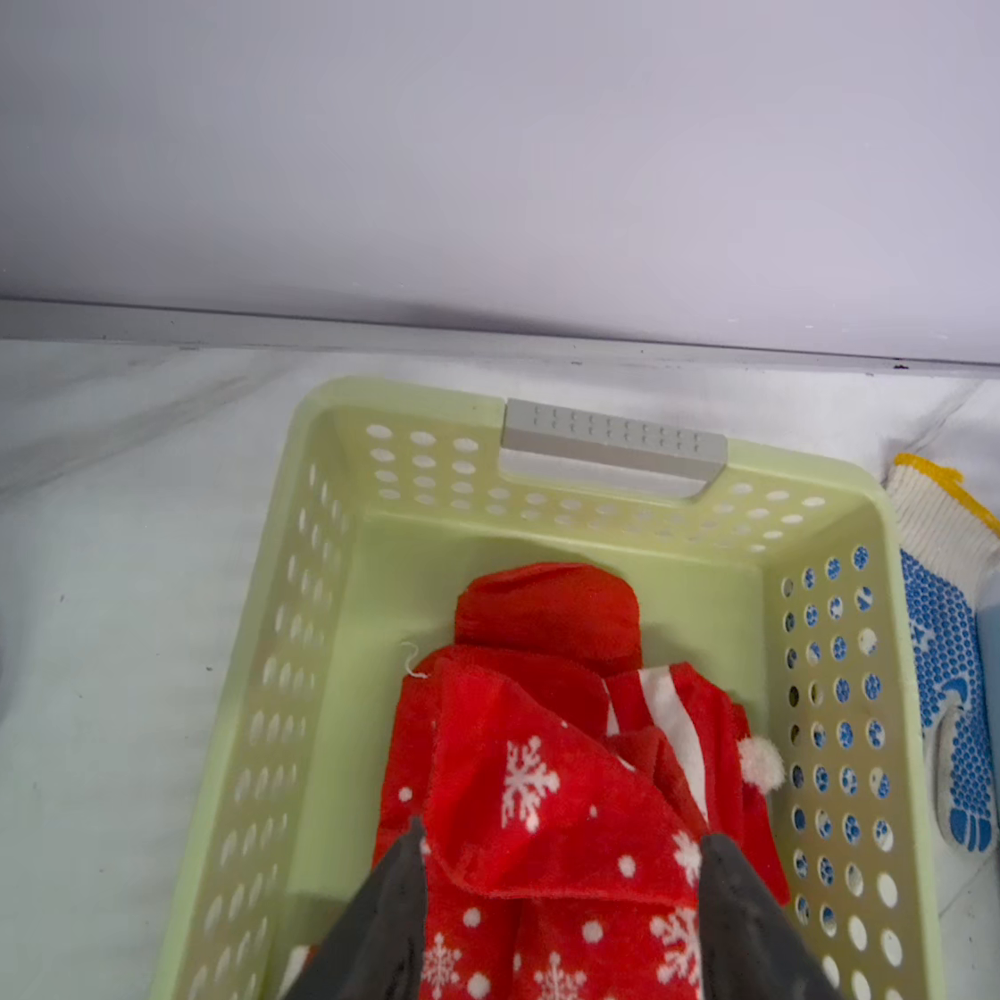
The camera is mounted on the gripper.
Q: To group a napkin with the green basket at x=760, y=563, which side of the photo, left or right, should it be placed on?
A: Right
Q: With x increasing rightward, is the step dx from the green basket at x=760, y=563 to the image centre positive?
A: No
